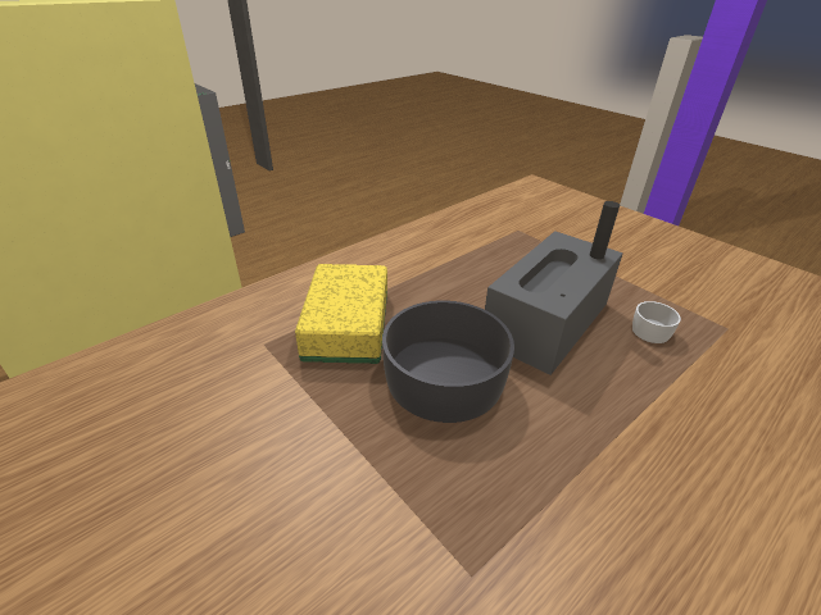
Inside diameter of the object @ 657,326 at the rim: 0.04 meters
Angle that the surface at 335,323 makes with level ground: 0°
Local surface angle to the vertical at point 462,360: 90°
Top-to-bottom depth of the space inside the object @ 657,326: 0.02 meters
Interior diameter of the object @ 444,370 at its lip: 0.10 meters
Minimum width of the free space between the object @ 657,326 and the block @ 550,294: 0.03 meters
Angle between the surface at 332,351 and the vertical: 2°
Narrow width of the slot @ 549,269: 0.03 meters
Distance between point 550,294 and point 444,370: 0.11 meters
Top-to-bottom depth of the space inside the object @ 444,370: 0.04 meters
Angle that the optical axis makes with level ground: 37°
